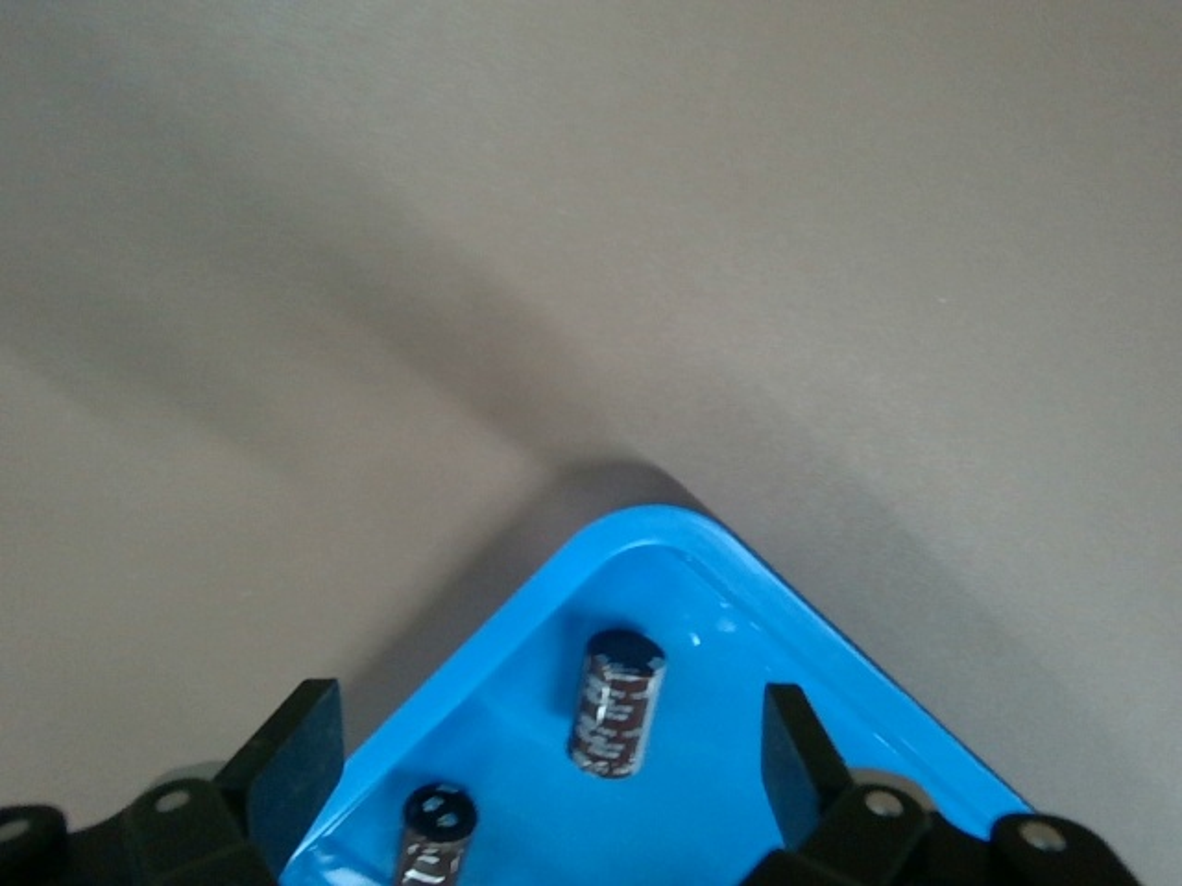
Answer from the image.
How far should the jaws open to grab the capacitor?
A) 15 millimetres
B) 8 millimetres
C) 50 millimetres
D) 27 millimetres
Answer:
D
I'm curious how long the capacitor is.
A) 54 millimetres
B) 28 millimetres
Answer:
A
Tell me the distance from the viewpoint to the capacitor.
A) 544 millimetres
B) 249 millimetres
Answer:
B
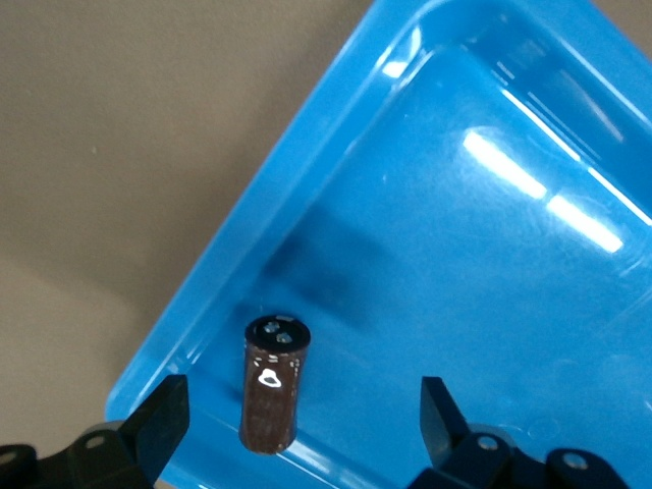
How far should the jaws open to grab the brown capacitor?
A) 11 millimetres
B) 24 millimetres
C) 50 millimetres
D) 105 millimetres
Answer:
B
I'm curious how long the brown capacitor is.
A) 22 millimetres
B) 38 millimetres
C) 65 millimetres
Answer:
C
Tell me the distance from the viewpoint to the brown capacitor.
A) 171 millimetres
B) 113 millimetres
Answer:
A
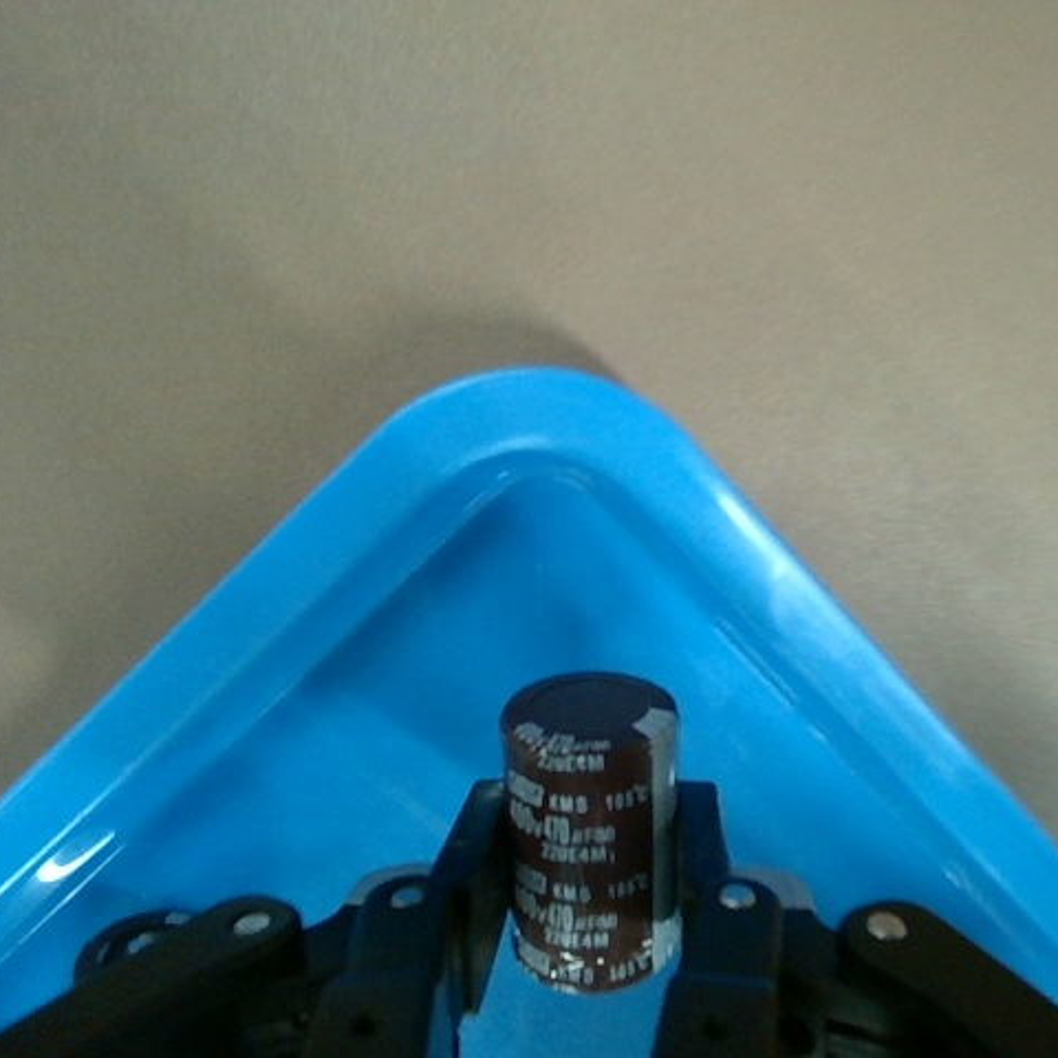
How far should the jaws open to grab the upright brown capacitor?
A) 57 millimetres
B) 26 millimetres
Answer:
B
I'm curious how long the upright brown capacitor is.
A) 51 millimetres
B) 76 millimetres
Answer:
A
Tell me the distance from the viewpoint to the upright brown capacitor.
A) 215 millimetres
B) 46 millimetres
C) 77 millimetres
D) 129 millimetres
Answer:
D
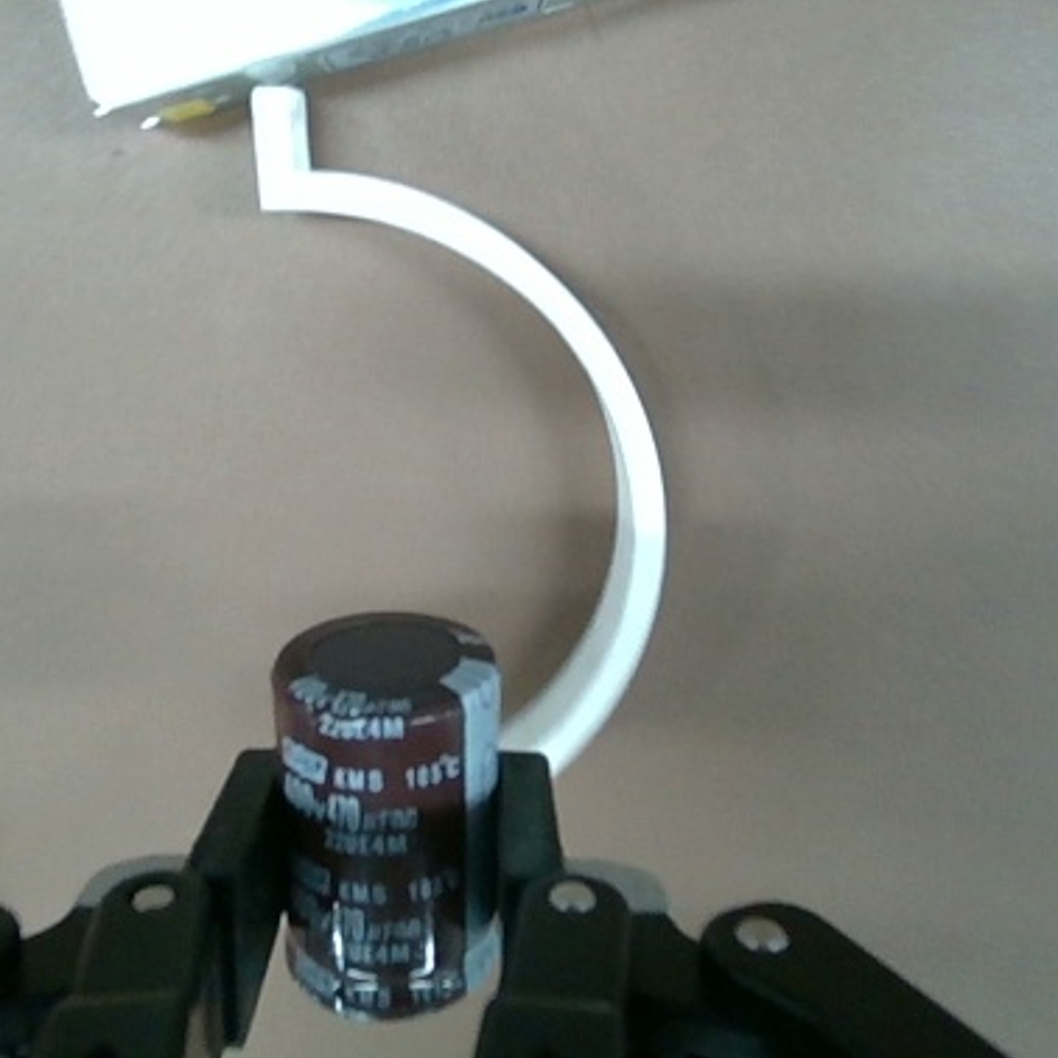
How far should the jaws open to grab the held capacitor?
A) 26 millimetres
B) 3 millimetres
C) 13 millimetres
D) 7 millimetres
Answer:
A
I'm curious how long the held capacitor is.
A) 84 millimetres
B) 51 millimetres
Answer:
B
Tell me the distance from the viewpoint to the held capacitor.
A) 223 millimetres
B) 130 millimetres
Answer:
B
